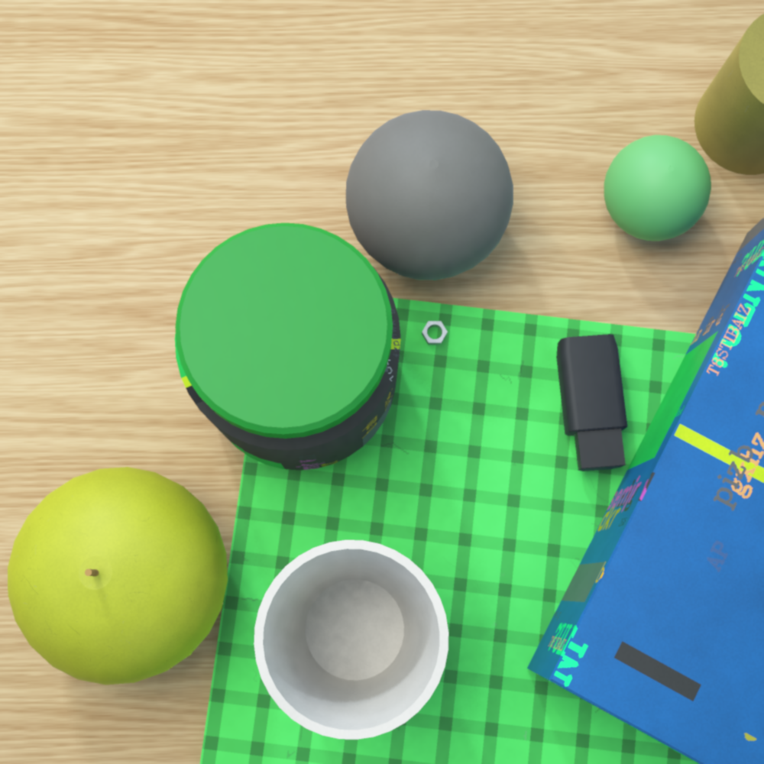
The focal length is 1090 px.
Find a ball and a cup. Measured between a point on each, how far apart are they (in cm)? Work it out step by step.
Ball: at (657, 188), depth ≈ 45.4 cm
Cup: at (351, 639), depth ≈ 45.6 cm
Difference across the image ≈ 22.7 cm
Depth difference = 45.6 − 45.4 = 0.2 cm
Distance = √(difference across the image² + depth difference²) = √(22.7² + 0.2²) = 22.7 cm
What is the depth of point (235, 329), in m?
0.385
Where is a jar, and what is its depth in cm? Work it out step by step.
Pixel: (289, 344)
Opposite edges: (212, 423), (371, 264)
Size in the image = √((371 − 212)² + (423 − 264)²) = 225 px
Actual size ≈ 8.2 cm
Depth = focal length × actual size / size in the image = 1090 × 8.2 / 225 = 39.7 cm
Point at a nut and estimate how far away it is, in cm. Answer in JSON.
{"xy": [438, 325], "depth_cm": 48.1}
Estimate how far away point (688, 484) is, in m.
0.413
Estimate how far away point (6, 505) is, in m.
0.471
